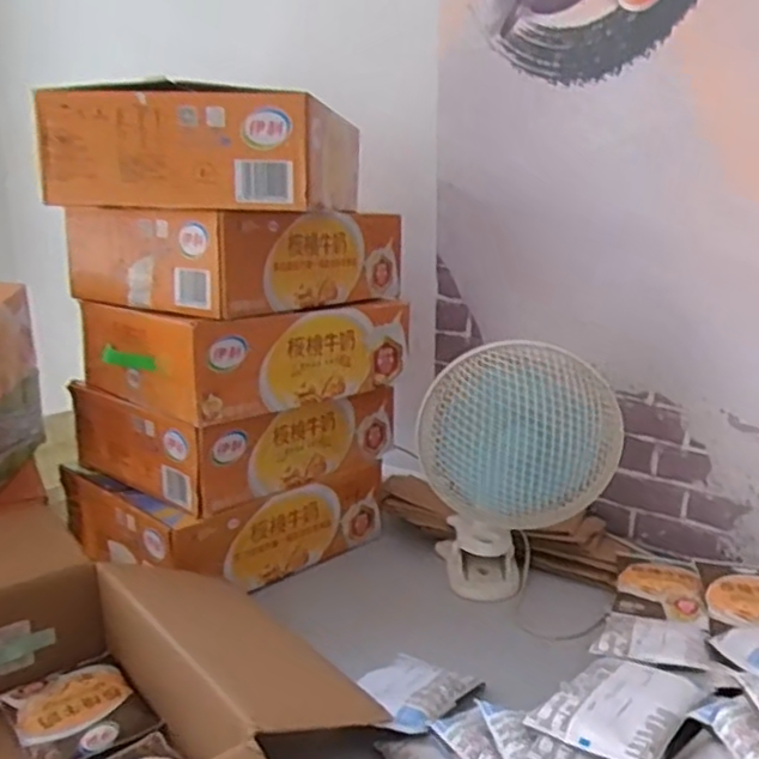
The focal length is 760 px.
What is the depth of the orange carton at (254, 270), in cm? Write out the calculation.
Endpoints: (67, 259), (401, 266)
Actual span ≈ 41.4 cm
Span in pixels = sqrt((401 - 67)^2 + (266 - 259)^2) = 334 px
Distance from the camera = focal length * actual span / span in pixels = 760 * 41.4 / 334 = 94.2 cm
